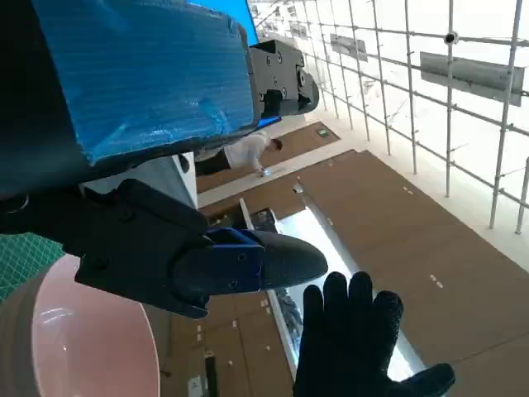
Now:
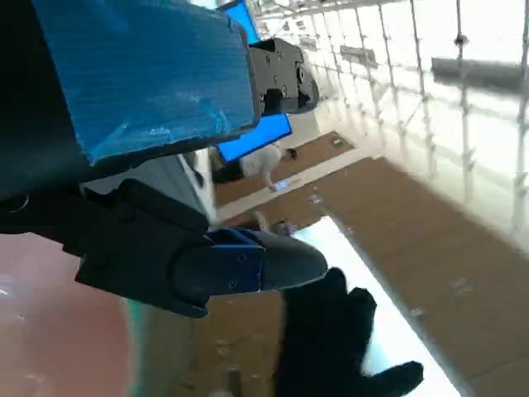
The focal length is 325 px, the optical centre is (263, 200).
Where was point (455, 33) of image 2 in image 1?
[446, 30]
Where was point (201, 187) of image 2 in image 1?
[184, 171]
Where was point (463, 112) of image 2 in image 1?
[448, 110]
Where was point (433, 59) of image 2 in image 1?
[422, 55]
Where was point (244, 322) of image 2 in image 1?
[222, 309]
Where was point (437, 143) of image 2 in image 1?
[421, 139]
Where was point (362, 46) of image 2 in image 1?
[353, 37]
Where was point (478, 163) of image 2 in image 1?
[459, 161]
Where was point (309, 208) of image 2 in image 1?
[292, 197]
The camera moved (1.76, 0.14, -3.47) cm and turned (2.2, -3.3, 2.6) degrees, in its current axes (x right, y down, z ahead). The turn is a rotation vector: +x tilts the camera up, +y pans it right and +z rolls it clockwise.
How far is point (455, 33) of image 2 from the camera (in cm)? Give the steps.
In image 1: (446, 30)
Lens distortion: small
With the camera's turn undone = (446, 30) rotated by (-2.2, 3.3, -2.6) degrees = (460, 32)
Disparity in x = 460 − 455 = 5 px, too small to triangulate
Estimated depth ≈ 266.8 cm
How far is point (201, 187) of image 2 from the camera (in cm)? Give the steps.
In image 1: (184, 171)
Lens distortion: small
With the camera's turn undone = (184, 171) rotated by (-2.2, 3.3, -2.6) degrees = (203, 187)
Disparity in x = 203 − 201 = 2 px, too small to triangulate
Estimated depth ≈ 142.1 cm
